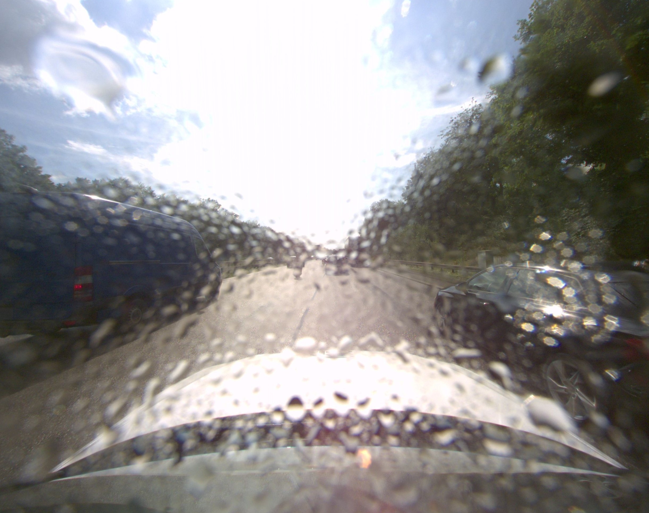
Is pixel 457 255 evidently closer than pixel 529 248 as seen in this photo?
No

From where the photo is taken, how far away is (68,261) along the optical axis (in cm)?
395

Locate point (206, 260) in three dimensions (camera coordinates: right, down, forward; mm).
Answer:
(-3635, 114, 8031)

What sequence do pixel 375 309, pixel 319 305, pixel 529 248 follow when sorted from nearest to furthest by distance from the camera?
pixel 375 309
pixel 319 305
pixel 529 248

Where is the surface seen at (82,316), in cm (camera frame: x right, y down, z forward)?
(-382, 93, 415)

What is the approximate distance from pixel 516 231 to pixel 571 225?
18.0 ft

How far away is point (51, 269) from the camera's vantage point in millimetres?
3752

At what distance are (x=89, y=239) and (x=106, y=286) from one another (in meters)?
0.83

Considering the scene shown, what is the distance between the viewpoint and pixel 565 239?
13.4 m

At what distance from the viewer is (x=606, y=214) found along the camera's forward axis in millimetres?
10640

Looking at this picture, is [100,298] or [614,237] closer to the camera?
[100,298]

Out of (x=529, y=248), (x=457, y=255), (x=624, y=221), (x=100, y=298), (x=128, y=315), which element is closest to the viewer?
(x=100, y=298)

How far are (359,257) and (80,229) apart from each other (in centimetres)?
3077

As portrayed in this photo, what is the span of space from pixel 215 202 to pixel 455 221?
67.9m

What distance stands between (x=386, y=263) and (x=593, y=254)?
2862 centimetres

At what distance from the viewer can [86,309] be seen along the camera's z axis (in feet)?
13.8

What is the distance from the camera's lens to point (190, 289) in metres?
7.37

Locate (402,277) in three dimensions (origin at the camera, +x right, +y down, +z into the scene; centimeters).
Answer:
(502, 135, 1646)

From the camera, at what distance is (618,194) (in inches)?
418

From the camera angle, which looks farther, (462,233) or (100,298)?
(462,233)

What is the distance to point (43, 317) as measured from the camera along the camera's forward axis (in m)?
3.73

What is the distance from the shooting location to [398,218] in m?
66.5

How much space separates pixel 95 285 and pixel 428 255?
32688 mm
